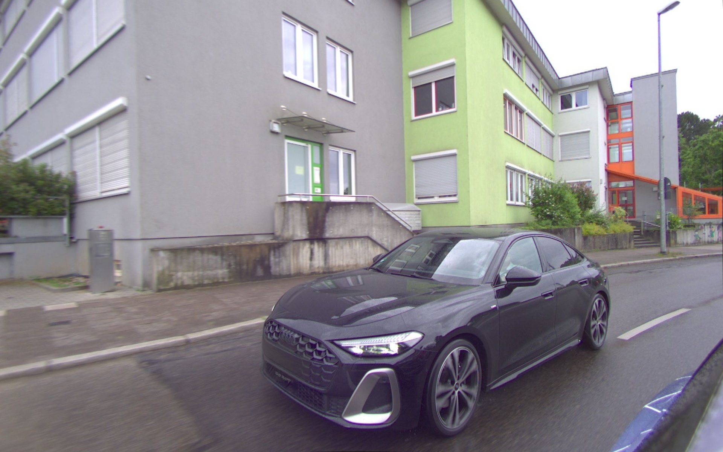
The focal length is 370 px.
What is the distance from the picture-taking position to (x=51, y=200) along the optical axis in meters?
8.97

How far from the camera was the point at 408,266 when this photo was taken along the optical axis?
472 cm

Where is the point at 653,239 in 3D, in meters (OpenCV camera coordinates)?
(16.96, 0.99, 21.33)

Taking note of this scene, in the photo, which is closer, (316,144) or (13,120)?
(316,144)

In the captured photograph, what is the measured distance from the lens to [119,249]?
7.86m

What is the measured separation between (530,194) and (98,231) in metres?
19.3

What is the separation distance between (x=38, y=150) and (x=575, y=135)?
28.3m

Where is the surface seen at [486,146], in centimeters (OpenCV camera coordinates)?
(515, -287, 1481)

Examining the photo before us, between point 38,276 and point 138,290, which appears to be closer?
point 138,290

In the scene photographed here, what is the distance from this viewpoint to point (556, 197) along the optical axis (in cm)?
1663

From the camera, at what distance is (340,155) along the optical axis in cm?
1202

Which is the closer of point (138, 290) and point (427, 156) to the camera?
point (138, 290)

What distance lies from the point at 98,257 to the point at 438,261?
6.24 meters

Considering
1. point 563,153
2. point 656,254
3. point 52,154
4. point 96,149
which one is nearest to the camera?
point 96,149

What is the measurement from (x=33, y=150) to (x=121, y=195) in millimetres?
6721

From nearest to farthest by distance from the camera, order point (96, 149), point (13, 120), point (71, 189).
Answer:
1. point (96, 149)
2. point (71, 189)
3. point (13, 120)

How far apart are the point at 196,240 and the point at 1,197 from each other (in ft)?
15.1

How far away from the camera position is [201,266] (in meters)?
7.67

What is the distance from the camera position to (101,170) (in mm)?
8535

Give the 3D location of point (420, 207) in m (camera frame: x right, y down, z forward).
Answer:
(2.38, -0.50, 14.02)

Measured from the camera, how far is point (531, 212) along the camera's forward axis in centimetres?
2030

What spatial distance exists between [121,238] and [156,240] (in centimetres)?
95

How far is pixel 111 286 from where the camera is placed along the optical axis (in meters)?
7.14
